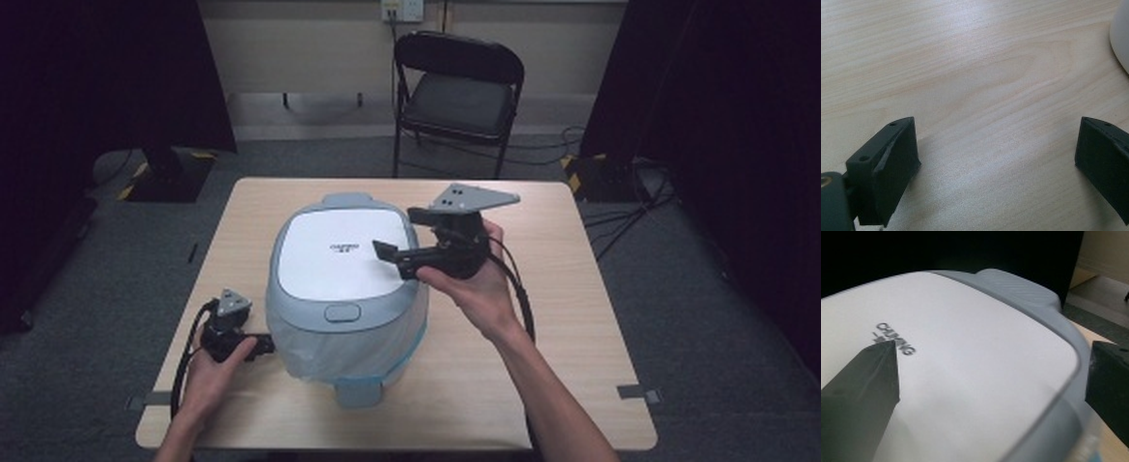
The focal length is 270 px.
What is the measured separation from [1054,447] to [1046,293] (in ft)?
0.344

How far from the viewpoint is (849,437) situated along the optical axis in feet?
0.215

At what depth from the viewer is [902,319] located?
0.171 m

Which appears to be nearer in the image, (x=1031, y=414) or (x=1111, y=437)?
(x=1031, y=414)

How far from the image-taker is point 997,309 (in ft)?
0.566

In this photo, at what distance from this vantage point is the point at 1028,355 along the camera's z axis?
14.1 centimetres

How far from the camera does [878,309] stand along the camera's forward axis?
18.1cm

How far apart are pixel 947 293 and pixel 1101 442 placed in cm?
30.8

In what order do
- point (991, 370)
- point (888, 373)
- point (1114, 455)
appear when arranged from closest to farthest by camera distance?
point (888, 373) → point (991, 370) → point (1114, 455)

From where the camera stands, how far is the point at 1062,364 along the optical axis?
5.31 inches

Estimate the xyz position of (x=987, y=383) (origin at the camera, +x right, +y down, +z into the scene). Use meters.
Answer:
(0.006, 0.017, 0.130)

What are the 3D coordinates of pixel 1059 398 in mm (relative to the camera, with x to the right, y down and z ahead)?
(34, 21, 113)

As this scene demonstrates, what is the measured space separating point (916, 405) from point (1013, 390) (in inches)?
1.74

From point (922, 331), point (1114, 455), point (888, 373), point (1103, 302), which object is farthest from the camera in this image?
point (1103, 302)

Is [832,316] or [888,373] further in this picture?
[832,316]

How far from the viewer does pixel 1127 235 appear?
142.6 centimetres

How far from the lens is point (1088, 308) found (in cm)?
179.8

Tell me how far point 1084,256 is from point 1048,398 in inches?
70.09

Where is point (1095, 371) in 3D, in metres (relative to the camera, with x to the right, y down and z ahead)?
(0.040, 0.008, 0.092)

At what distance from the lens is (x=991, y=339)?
15.2 centimetres

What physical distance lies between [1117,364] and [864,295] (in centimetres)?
17.2

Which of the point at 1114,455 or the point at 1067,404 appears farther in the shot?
the point at 1114,455

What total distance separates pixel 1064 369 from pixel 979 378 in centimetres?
4.1
